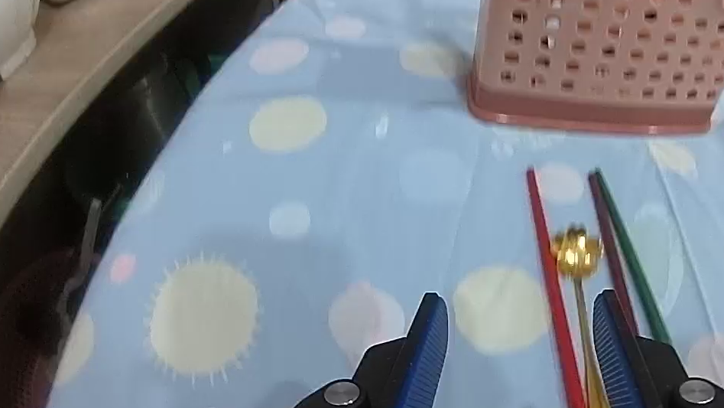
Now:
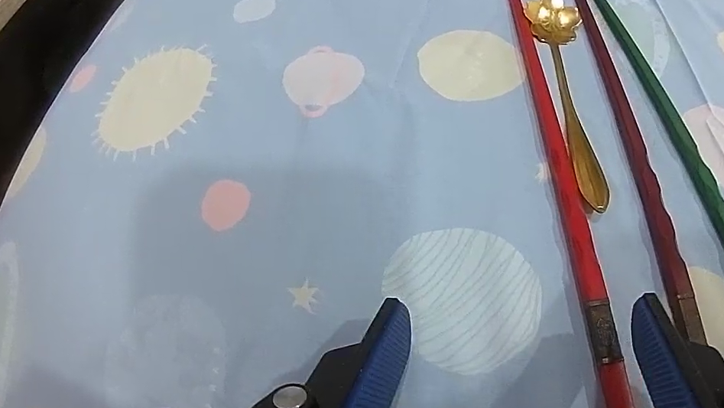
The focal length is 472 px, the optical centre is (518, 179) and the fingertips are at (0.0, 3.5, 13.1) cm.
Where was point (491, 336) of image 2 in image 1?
out of view
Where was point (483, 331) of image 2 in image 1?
out of view
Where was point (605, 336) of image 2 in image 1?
out of view
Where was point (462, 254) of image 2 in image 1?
out of view
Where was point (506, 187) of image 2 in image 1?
out of view
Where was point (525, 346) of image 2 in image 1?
out of view
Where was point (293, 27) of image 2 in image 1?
[328, 249]
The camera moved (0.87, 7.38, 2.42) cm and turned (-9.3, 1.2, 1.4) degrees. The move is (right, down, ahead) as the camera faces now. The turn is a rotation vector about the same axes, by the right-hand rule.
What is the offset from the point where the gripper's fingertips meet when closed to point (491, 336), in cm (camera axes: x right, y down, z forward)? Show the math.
Match in image 1: out of view, so can't triangulate
Depth by eye ≈ 13.1 cm
Right of the camera ≈ -0.8 cm
Down from the camera ≈ 4.5 cm
Offset = (right, down, depth) - fingertips = (-0.8, 4.5, 13.1) - (0.0, 3.5, 13.1) = (-0.8, 1.0, 0.0) cm
Between the fingers? maybe
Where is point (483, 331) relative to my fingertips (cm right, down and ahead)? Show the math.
Match in image 1: out of view, so can't triangulate
Depth by eye ≈ 13.1 cm
Right of the camera ≈ -1.0 cm
Down from the camera ≈ 4.4 cm
Offset = (right, down, depth) - fingertips = (-1.0, 4.4, 13.1) - (0.0, 3.5, 13.1) = (-1.0, 0.9, 0.0) cm
Between the fingers? yes
